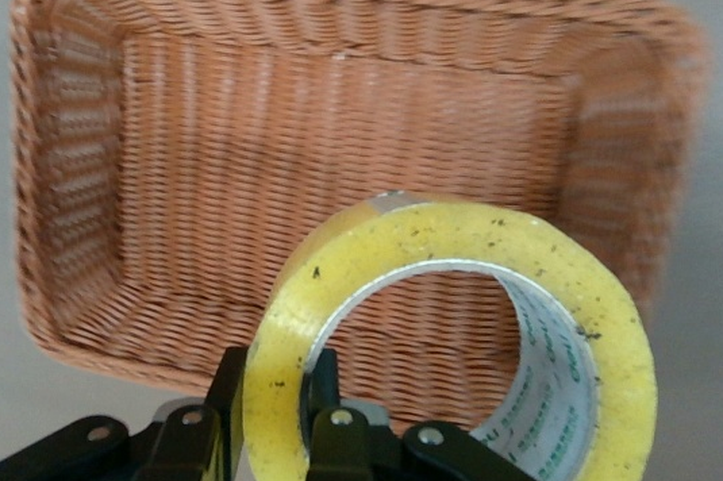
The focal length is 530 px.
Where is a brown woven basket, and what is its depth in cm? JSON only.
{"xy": [210, 102], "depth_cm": 33.3}
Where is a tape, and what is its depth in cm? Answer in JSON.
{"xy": [573, 422], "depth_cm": 14.2}
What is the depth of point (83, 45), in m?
0.316
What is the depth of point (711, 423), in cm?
31.9
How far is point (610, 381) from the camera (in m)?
0.132
